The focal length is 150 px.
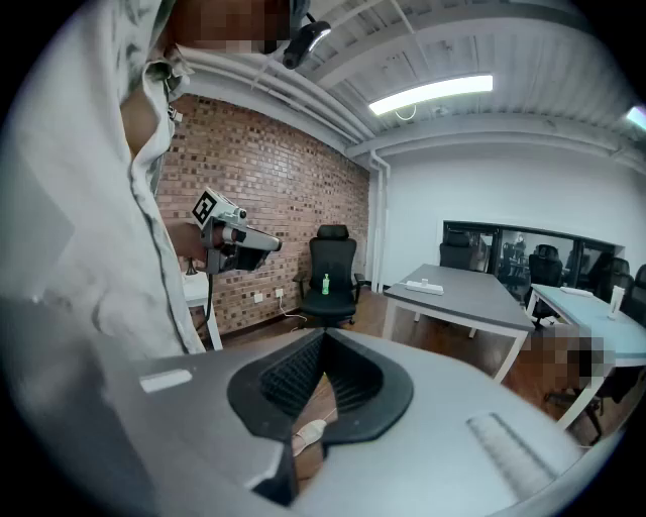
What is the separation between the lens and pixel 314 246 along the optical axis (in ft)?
5.377

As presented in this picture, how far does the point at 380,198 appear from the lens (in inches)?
97.39

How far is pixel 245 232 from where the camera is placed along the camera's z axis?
0.234 m

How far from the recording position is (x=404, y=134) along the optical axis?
1598mm

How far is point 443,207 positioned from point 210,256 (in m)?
2.733

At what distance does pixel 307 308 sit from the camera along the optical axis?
125.0cm

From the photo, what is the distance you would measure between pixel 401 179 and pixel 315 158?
1.536 m

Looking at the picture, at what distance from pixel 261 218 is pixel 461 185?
9.059ft

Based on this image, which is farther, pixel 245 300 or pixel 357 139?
pixel 357 139

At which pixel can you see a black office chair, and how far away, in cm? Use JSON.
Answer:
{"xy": [330, 265], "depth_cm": 161.5}

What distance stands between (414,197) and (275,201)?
2.147 metres

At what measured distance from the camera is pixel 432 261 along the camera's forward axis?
2.130m

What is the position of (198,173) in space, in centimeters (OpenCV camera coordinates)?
(-105.6, -67.3, 95.4)

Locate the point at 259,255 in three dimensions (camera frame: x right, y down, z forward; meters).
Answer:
(-0.136, 0.003, 0.299)

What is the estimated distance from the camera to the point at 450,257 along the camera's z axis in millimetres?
1824

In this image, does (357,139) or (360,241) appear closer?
(357,139)

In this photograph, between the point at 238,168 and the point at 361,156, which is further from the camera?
the point at 361,156

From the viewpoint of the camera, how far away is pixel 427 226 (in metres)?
2.145
